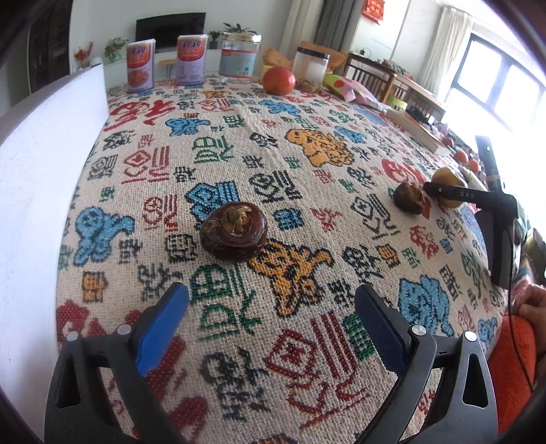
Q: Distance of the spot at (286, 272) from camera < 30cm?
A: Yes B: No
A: A
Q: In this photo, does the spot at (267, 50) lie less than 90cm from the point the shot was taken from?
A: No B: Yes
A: A
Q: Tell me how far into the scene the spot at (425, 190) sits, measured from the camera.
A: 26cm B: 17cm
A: A
